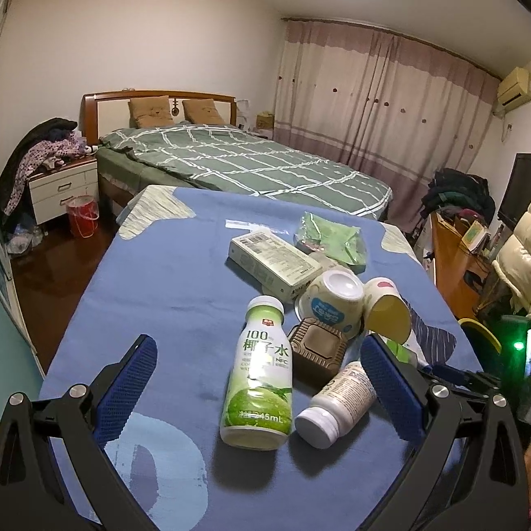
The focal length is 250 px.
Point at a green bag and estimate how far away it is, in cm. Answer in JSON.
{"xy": [329, 240], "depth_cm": 44.0}
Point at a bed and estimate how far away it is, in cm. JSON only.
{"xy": [241, 168], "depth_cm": 145.9}
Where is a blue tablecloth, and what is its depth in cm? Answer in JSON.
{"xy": [159, 294], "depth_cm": 29.3}
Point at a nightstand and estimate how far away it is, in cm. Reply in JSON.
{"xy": [61, 192], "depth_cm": 137.8}
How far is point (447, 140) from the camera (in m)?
1.97
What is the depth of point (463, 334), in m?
0.33
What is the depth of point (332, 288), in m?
0.28
